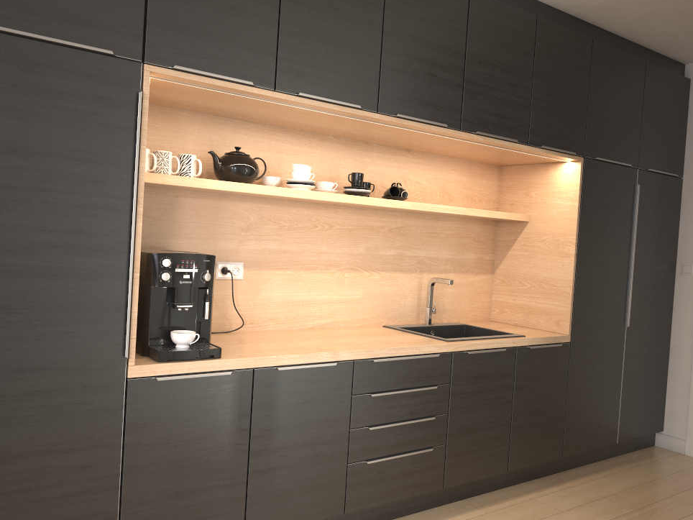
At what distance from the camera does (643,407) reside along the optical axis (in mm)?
4347

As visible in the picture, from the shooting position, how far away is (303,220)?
331cm

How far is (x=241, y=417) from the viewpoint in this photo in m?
2.50

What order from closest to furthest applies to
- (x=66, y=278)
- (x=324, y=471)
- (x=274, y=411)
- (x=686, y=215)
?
(x=66, y=278) < (x=274, y=411) < (x=324, y=471) < (x=686, y=215)

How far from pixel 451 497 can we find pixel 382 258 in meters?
1.33

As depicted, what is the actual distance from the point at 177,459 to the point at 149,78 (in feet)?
4.51

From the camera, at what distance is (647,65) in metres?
4.10

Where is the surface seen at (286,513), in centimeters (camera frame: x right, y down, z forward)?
(-25, 105, 265)

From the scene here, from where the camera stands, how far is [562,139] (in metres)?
3.62

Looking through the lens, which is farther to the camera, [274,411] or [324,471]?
[324,471]

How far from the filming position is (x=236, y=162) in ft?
9.22

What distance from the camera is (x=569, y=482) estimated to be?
12.2ft

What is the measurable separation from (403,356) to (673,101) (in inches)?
110

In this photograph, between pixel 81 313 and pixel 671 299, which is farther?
pixel 671 299

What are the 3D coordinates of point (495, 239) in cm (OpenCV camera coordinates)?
(99, -14, 423)

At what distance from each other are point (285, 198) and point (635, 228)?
2.38 meters

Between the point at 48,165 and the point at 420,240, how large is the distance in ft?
7.51

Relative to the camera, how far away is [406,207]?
3.39 meters

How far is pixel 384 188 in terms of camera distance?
3.63 metres

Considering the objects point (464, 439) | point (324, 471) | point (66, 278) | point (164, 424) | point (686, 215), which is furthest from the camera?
point (686, 215)

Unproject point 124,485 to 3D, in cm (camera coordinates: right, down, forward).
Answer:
(-78, 79, 224)

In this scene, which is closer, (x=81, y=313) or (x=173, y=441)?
(x=81, y=313)

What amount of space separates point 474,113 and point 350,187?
0.71 metres
